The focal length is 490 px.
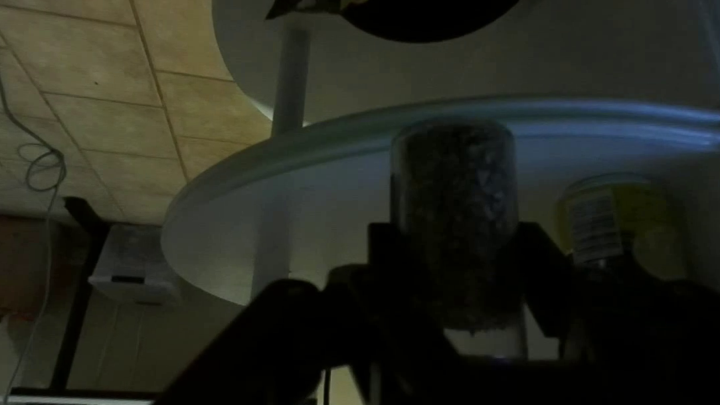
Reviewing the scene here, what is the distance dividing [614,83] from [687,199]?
106 mm

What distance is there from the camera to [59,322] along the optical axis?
7.251 ft

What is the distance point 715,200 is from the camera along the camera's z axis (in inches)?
9.06

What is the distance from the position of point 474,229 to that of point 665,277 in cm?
14.5

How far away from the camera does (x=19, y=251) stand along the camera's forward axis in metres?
2.108

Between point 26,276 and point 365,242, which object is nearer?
point 365,242

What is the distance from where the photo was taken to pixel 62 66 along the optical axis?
3.801 ft

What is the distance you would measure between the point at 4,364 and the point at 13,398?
764 mm

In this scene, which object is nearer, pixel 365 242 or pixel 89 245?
pixel 365 242

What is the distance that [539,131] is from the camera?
227 millimetres

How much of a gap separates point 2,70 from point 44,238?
1204 millimetres

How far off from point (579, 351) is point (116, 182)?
6.156 feet

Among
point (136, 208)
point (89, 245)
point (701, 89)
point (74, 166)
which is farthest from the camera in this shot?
point (89, 245)

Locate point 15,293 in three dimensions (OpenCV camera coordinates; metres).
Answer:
(-1.444, 0.380, 2.054)

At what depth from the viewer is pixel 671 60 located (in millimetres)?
269

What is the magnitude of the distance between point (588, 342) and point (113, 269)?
7.177ft

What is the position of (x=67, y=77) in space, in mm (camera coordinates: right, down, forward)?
(-718, -308, 1196)

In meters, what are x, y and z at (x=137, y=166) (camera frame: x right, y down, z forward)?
(-0.736, -0.120, 1.611)

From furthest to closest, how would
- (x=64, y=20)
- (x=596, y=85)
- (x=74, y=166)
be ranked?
1. (x=74, y=166)
2. (x=64, y=20)
3. (x=596, y=85)

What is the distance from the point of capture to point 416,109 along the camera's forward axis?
9.41 inches

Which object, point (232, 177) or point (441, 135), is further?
point (232, 177)

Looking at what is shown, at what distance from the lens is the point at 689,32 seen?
0.259 m

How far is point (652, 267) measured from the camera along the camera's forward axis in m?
0.234
